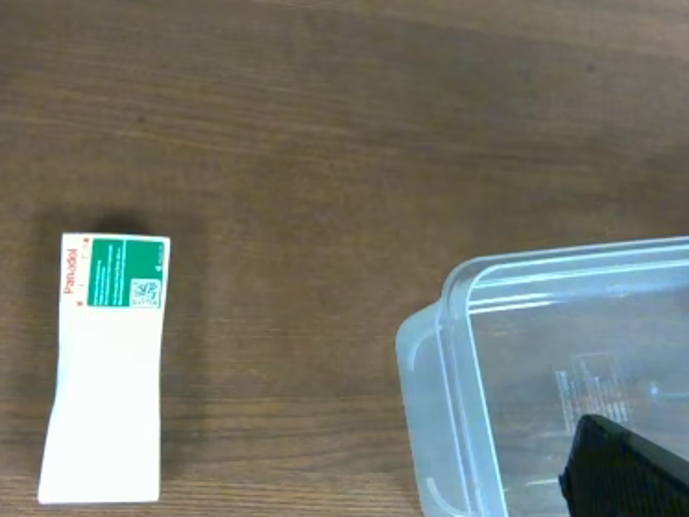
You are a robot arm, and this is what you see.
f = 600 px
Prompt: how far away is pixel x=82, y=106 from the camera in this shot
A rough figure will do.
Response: 32 centimetres

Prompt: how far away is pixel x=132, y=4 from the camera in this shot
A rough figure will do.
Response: 34 centimetres

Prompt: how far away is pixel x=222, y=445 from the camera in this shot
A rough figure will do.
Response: 30 centimetres

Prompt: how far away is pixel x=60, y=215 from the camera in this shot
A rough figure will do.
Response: 30 centimetres

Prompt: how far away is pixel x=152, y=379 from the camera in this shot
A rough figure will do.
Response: 27 centimetres

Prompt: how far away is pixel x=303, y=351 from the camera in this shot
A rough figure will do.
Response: 32 centimetres

